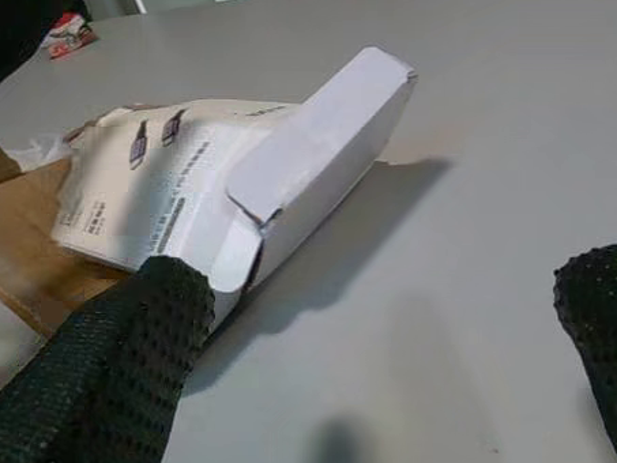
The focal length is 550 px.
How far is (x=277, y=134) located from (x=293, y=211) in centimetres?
2.6

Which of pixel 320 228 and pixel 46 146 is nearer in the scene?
pixel 320 228

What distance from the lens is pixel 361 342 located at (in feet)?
0.56

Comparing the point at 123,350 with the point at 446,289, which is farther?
the point at 446,289

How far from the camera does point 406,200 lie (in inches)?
8.84

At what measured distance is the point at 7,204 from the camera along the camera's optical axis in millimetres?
221

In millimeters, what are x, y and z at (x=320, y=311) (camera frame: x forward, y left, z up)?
(188, -5, -27)

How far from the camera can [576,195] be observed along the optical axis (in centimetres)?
19.3

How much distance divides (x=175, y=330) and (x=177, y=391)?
0.01 m

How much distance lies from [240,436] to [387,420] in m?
0.04

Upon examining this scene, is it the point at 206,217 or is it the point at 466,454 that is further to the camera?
the point at 206,217

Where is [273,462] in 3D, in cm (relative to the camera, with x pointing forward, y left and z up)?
(14.5, 0.9, -6.1)

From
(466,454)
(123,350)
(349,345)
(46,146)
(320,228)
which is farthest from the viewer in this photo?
(46,146)

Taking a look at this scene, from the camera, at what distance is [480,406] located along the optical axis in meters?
0.14

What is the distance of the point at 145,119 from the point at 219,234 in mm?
81

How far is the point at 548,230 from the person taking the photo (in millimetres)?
183

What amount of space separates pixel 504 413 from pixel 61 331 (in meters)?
0.11

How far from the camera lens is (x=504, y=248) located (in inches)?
7.21

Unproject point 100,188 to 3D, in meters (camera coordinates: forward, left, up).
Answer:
(0.222, 0.082, 0.017)

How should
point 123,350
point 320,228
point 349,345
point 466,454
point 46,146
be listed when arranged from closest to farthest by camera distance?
point 123,350, point 466,454, point 349,345, point 320,228, point 46,146

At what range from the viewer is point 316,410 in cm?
15.4

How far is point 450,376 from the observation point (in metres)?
0.15
